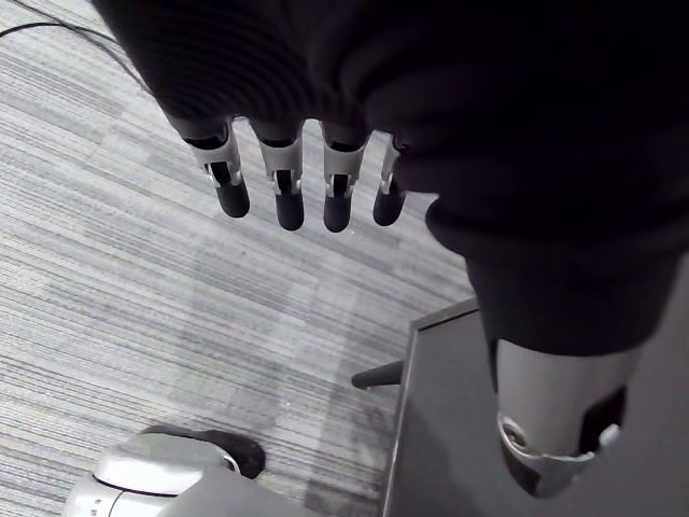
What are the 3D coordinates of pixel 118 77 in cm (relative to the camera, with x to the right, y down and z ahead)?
(-47.9, -39.2, 65.8)

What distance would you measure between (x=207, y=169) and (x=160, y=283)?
0.530 meters

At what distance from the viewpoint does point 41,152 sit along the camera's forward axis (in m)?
0.566

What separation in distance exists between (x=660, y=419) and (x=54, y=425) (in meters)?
0.682

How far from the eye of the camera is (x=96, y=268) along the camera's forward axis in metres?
0.546

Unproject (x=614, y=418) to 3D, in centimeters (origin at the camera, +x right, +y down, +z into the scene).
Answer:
(5.0, 2.9, 6.3)

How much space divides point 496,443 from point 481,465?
2.3cm

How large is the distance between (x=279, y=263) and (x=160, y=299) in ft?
0.719

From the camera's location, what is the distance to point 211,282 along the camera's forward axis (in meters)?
0.609

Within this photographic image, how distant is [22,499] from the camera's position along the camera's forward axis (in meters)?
0.432

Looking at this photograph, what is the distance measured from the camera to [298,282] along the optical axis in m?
0.672

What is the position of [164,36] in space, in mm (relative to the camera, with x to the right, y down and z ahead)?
(-28, -35, 48)

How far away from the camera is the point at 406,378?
393 millimetres

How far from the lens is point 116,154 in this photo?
61.3 centimetres

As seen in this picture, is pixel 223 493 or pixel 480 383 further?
pixel 480 383

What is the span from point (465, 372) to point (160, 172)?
0.647 m

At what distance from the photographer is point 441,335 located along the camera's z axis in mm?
361

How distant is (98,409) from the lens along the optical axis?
1.618 feet

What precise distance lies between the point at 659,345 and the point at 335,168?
0.187m

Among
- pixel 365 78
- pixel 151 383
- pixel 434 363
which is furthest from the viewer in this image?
pixel 151 383

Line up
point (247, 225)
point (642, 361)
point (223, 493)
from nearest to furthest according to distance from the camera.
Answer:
point (642, 361), point (223, 493), point (247, 225)

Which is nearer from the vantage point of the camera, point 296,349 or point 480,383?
point 480,383

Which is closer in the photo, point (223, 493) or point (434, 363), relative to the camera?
point (223, 493)
